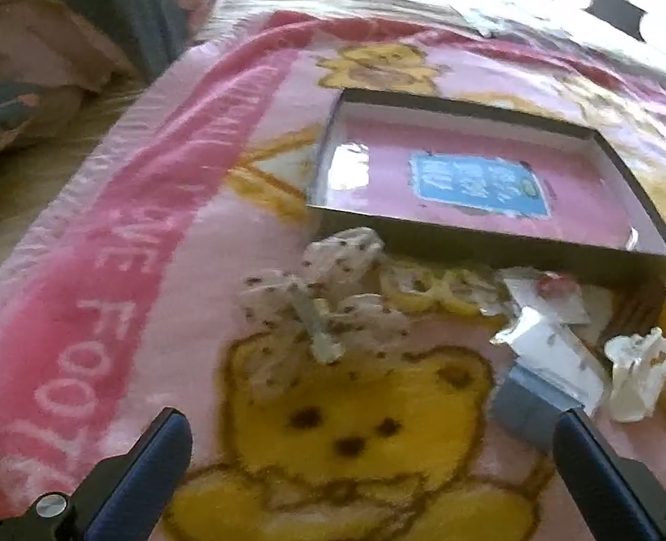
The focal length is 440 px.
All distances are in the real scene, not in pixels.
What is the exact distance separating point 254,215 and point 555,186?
28.4 centimetres

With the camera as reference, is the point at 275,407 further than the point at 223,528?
Yes

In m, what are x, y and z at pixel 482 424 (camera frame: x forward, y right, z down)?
(0.213, 0.078, 0.080)

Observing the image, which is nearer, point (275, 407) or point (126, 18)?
point (275, 407)

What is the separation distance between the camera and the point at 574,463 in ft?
0.288

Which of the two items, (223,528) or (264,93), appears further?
(264,93)

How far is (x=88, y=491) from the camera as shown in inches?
2.77

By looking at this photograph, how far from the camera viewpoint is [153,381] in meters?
0.233

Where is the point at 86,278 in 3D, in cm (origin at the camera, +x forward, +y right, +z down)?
(28.9, -18.1, 0.3)

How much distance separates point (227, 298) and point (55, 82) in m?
0.419

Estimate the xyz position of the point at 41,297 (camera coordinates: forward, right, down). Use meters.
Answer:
(0.269, -0.211, 0.016)

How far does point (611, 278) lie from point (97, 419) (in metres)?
0.365

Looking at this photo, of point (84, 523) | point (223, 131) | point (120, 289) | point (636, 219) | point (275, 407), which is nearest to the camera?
point (84, 523)

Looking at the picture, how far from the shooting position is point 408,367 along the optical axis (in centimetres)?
24.4

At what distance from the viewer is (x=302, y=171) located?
39.3cm

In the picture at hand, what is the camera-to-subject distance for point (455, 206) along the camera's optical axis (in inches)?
13.92

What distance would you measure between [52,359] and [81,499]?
209mm

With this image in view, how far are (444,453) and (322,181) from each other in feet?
0.748

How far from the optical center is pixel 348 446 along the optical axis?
20.6 centimetres

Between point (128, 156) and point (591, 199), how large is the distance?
467 mm

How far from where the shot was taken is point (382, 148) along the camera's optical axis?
41.8cm

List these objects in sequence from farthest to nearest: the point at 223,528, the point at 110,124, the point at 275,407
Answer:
the point at 110,124 > the point at 275,407 > the point at 223,528

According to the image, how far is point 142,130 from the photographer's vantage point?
0.439m
